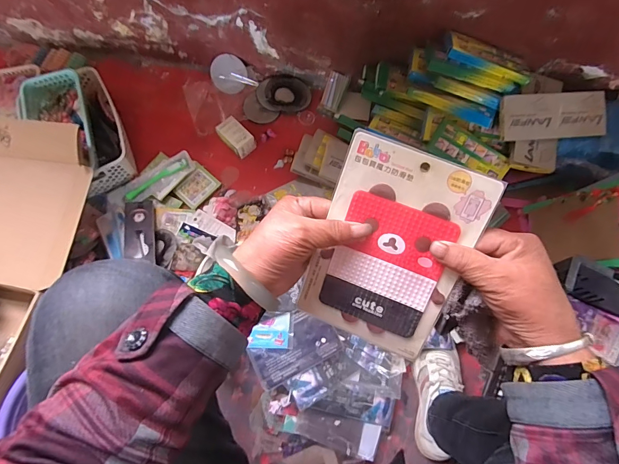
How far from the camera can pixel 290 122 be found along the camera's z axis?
3.071ft

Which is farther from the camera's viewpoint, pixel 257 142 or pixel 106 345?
pixel 257 142

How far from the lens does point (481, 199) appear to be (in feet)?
0.931

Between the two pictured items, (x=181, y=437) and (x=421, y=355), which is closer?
(x=181, y=437)

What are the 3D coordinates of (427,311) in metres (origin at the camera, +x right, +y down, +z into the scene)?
(0.104, 0.069, 0.323)

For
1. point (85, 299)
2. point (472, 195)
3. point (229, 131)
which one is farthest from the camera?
point (229, 131)

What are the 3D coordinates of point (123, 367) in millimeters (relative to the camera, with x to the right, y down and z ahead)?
(-136, 99, 277)

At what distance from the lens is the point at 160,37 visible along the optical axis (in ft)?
3.004

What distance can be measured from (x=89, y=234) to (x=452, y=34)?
0.860 m

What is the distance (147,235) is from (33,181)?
0.896 ft

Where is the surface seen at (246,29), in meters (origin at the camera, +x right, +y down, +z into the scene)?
(-0.141, -0.455, 0.839)

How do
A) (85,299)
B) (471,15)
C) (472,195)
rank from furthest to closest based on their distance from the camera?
(471,15) > (85,299) > (472,195)

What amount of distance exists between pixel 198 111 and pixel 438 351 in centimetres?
78.9

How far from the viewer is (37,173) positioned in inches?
31.68

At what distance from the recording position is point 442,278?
31.1 centimetres

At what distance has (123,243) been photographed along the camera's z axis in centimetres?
78.4

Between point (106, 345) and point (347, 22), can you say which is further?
point (347, 22)

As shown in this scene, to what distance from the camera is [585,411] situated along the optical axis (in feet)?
0.785

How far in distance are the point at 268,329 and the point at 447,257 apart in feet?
1.615

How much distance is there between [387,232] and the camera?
0.313 meters

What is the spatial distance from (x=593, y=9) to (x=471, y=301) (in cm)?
68.6

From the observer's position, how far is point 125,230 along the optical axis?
796 mm

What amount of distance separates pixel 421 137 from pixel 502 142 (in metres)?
0.171
